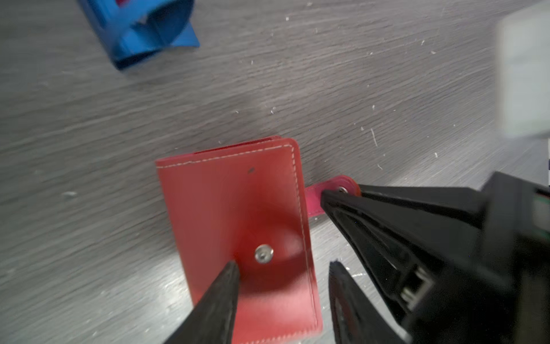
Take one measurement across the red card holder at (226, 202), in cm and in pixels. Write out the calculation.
True size ~ 6.2 cm
Edge pixels: (180, 259), (309, 233)
Apparent size = sqrt((309 - 180)**2 + (259 - 233)**2) = 132 px
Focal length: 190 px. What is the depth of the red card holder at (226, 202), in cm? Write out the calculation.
Depth = focal length * true size / apparent size = 190 * 6.2 / 132 = 8.9 cm
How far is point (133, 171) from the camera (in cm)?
10.5
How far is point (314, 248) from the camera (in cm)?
15.6
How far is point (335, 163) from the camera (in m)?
0.16
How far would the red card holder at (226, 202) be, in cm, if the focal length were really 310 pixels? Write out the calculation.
Depth = focal length * true size / apparent size = 310 * 6.2 / 132 = 14.6 cm
